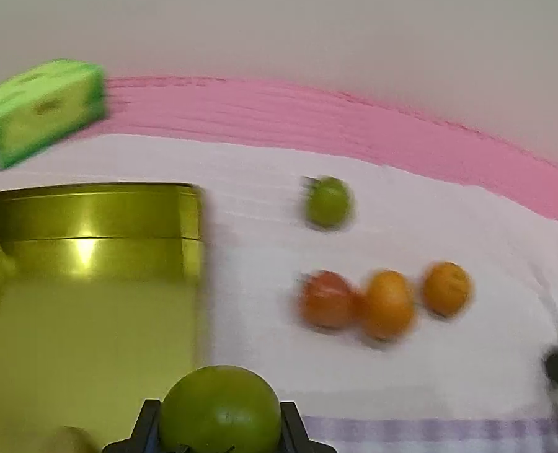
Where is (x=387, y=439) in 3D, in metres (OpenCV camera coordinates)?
(0.061, 0.106, 0.171)

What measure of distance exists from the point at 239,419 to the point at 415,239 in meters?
0.24

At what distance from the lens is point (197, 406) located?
0.300ft

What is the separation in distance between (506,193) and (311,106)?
24.1cm

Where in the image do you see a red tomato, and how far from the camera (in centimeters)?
(327, 300), 20.4 centimeters

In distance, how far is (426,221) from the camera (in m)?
0.31

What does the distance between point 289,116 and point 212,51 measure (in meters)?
0.13

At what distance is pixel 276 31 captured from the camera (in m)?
0.41

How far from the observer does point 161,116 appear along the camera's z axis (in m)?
0.37

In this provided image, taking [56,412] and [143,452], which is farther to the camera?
[56,412]

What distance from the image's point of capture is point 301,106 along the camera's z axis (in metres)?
0.42

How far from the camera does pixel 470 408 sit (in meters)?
0.19

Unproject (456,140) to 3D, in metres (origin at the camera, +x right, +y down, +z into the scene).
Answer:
(0.226, -0.118, 0.443)

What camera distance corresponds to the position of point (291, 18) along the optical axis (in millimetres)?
403

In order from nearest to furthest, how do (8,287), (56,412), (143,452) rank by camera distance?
(143,452), (56,412), (8,287)

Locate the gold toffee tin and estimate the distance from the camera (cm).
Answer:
[30, 338], 17.6 cm

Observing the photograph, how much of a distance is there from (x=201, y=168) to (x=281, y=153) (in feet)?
0.24

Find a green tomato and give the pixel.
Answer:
[221, 421]

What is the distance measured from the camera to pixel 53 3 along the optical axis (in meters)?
0.35
